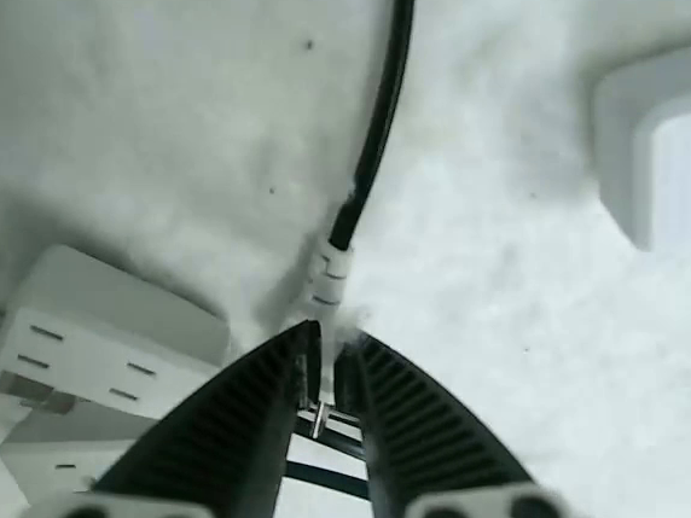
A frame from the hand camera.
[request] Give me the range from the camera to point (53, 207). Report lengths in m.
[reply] From where the picture was taken, point (53, 207) is about 0.125 meters away.
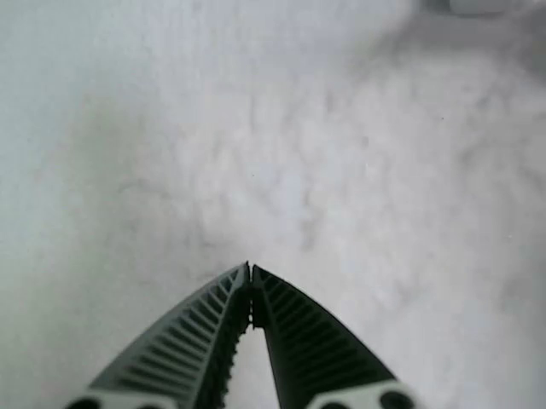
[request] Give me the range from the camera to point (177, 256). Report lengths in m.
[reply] From where the picture was taken, point (177, 256) is about 0.171 meters away.
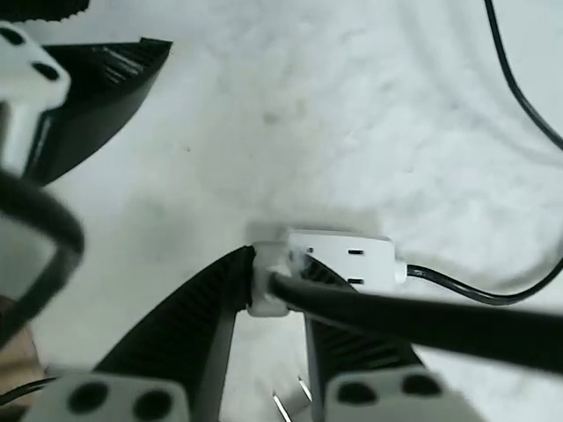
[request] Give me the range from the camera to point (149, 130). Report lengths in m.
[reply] From where the picture was taken, point (149, 130) is about 0.186 meters away.
